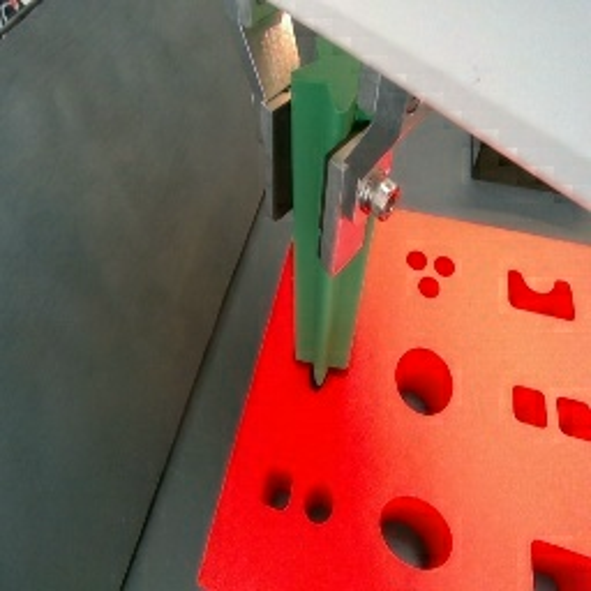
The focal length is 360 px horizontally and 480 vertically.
Question: As seen in the photo, which lies farther from the camera: point (319, 305) or point (17, 497)?
Answer: It's point (17, 497).

Question: Work out how far point (479, 437) is from the camera's viewpoint.
Answer: About 212 mm from the camera.

Question: Give me the depth of point (211, 506).
Answer: I'd say 254 mm.

Question: Find the depth of point (536, 310).
Answer: Approximately 262 mm.

